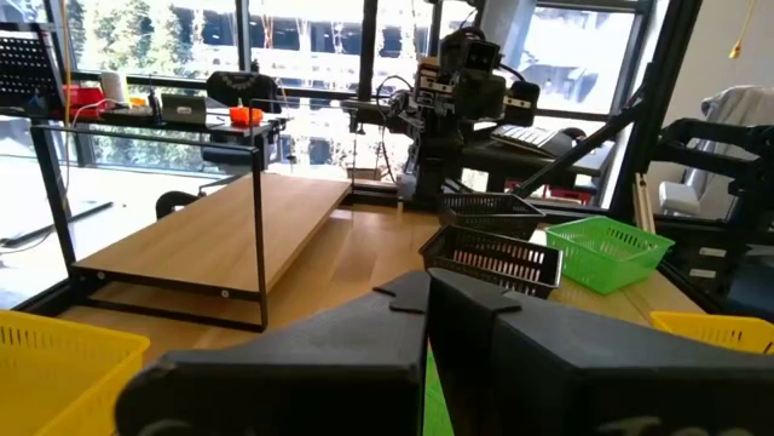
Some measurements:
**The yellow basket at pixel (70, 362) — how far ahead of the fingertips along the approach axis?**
129 mm ahead.

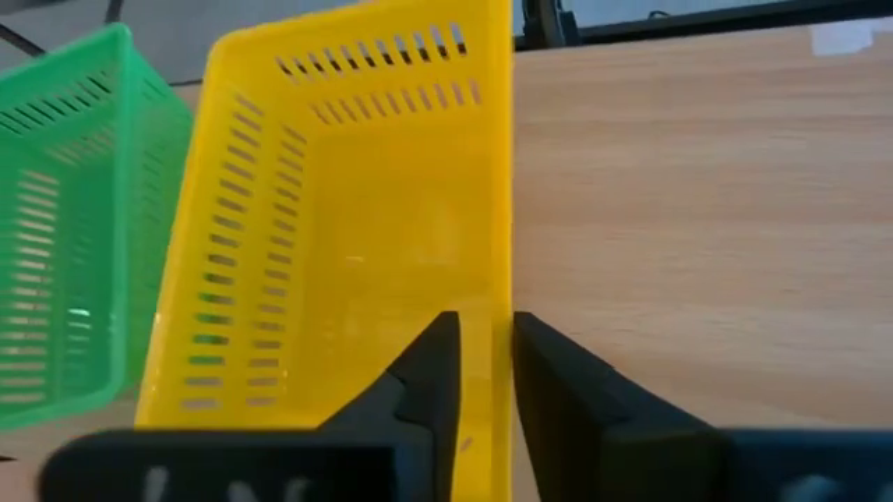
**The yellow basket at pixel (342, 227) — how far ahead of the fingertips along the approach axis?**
103 mm ahead.

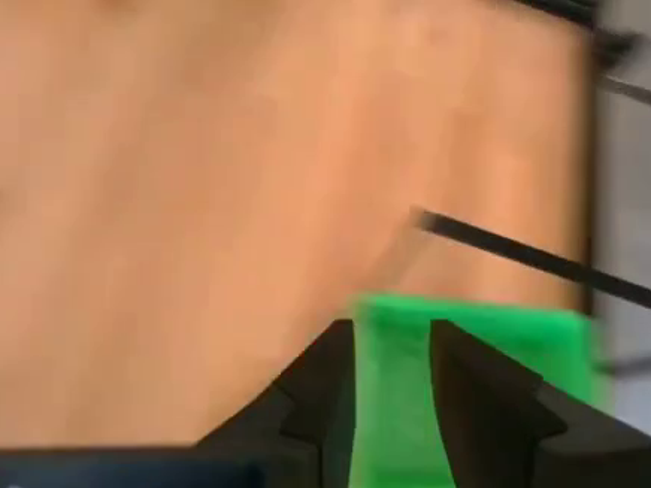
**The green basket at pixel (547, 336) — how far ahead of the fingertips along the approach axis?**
205 mm ahead.

